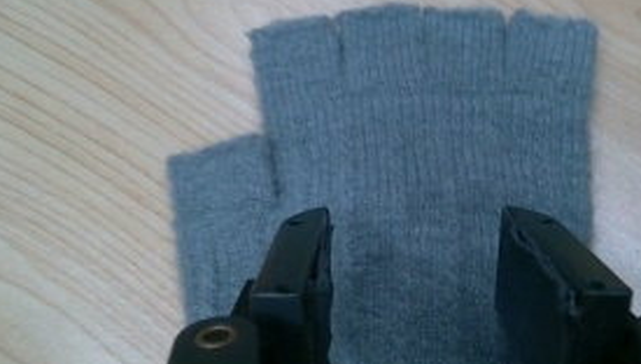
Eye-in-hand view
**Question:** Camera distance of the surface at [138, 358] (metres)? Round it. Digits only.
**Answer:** 0.13

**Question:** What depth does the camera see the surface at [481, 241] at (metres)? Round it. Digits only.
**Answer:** 0.11

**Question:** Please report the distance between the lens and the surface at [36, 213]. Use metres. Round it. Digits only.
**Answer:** 0.15

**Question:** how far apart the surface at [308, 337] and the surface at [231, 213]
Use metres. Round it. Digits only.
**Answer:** 0.07

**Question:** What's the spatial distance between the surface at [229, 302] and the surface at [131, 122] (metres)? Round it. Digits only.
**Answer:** 0.07

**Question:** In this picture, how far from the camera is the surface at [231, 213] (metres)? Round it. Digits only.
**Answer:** 0.14

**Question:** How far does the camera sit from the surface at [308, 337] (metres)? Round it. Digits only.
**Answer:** 0.07

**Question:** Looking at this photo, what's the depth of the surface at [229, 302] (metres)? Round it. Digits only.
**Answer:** 0.13

